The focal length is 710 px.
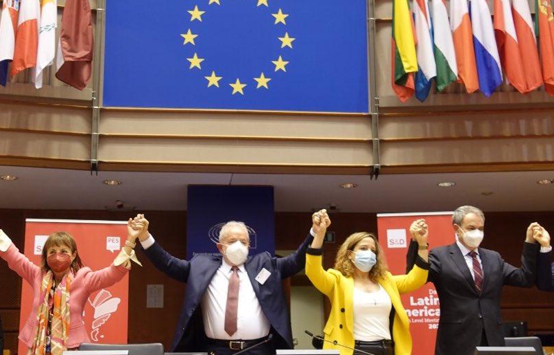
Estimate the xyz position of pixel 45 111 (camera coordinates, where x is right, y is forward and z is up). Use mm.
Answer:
(-2155, 6579, 618)

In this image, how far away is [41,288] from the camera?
3824 mm

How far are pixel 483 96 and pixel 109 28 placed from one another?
3.67 metres

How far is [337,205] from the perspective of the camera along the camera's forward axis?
29.3 feet

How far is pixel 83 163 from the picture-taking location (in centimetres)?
669

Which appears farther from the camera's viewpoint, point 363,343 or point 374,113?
point 374,113

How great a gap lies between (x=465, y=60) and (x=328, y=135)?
144cm

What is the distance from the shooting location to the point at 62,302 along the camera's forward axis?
12.4 feet

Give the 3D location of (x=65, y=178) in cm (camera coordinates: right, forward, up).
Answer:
(-220, 733, -1)

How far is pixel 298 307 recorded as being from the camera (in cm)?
1054

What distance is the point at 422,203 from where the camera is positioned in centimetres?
883

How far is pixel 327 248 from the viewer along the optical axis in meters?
9.53

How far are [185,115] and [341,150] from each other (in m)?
1.54

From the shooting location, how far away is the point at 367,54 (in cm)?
719

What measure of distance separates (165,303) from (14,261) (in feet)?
17.2

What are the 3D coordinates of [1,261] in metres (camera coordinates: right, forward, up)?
(-3.50, 8.87, -1.07)

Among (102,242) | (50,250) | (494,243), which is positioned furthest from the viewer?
(494,243)

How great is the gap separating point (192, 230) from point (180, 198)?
2.77 ft

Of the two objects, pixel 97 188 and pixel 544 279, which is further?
pixel 97 188

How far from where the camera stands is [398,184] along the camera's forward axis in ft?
25.4

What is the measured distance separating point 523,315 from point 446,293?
5.94m

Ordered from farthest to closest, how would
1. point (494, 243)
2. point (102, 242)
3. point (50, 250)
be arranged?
point (494, 243) > point (102, 242) > point (50, 250)

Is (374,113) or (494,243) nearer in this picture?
(374,113)
